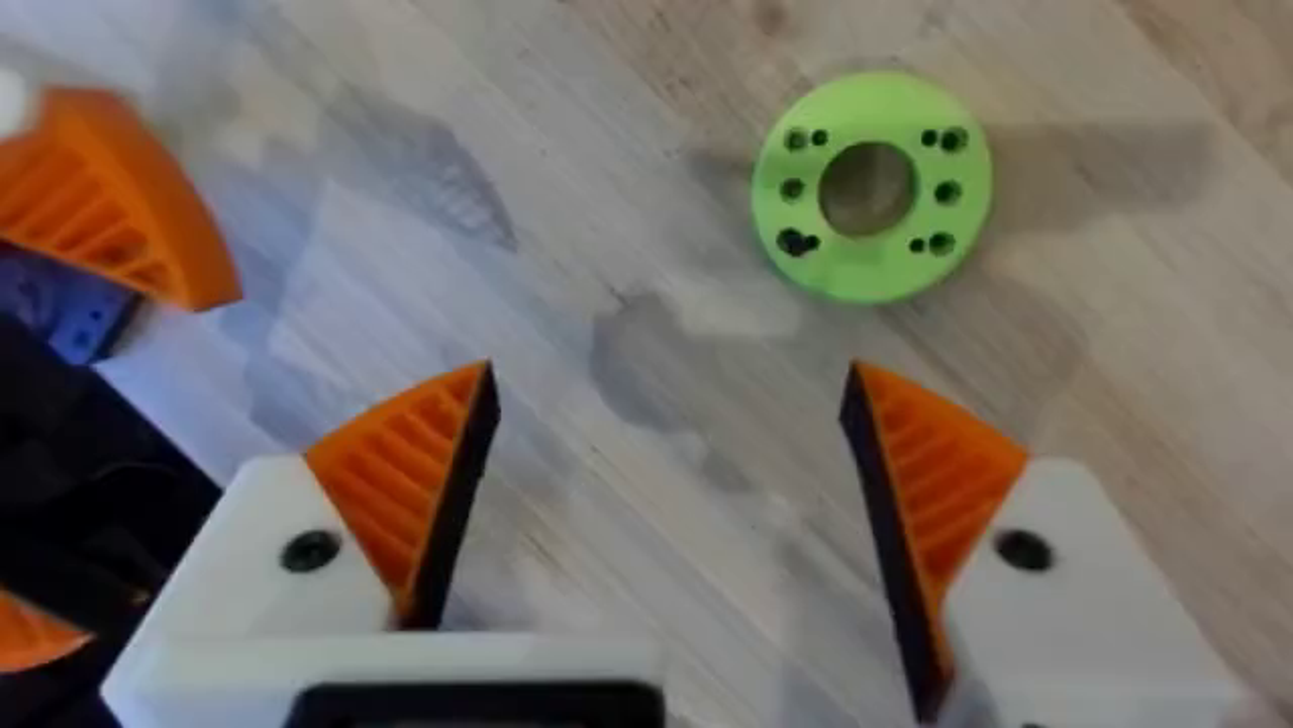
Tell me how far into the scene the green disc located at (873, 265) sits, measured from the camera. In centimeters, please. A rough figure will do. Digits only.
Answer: 29
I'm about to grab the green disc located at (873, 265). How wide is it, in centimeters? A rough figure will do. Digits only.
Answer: 9
